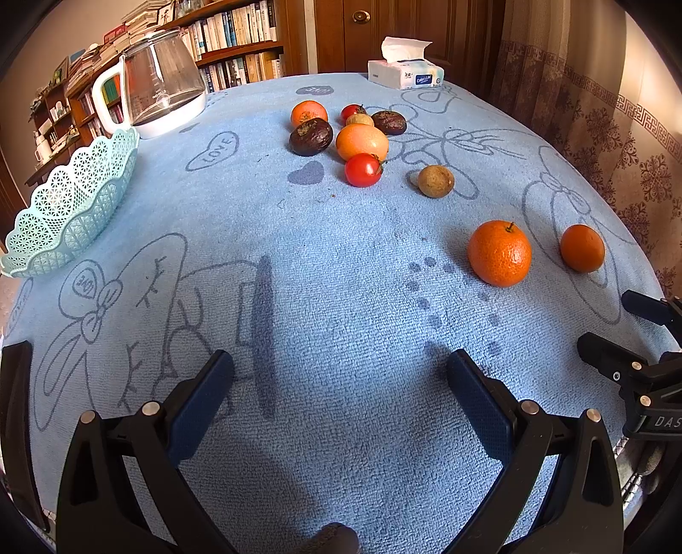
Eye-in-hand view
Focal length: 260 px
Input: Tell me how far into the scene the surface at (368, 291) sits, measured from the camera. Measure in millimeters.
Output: Roughly 133 mm.
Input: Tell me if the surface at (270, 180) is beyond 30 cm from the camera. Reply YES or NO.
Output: NO
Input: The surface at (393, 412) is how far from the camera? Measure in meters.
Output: The depth is 0.096 m.
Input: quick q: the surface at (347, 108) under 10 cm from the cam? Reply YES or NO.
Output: NO
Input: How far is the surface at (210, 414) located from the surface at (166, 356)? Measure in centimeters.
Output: Somewhere around 5.0 cm.
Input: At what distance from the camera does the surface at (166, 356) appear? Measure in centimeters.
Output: The depth is 10.9 cm.
